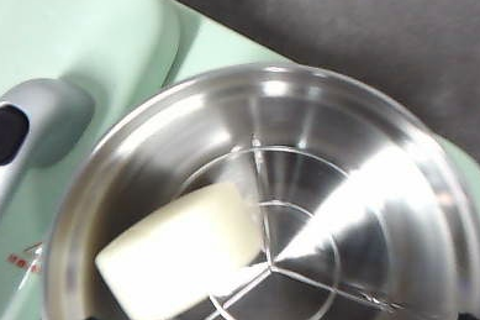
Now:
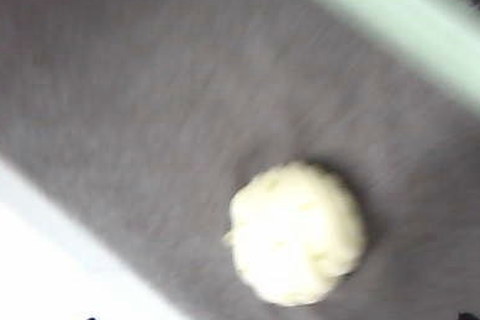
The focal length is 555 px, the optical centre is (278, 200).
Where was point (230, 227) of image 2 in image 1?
out of view
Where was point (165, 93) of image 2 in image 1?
out of view
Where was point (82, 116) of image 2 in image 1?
out of view
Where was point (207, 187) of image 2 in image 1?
out of view
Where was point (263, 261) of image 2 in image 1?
out of view
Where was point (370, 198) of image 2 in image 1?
out of view
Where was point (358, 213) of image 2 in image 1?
out of view
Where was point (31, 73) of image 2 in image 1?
out of view
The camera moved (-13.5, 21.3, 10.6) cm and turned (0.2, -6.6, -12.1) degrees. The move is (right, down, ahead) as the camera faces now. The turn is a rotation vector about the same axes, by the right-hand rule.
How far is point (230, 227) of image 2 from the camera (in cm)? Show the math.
Match in image 1: out of view, so can't triangulate
Estimated depth ≈ 24.7 cm
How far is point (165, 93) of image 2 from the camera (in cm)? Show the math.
Match in image 1: out of view, so can't triangulate
Estimated depth ≈ 25.3 cm
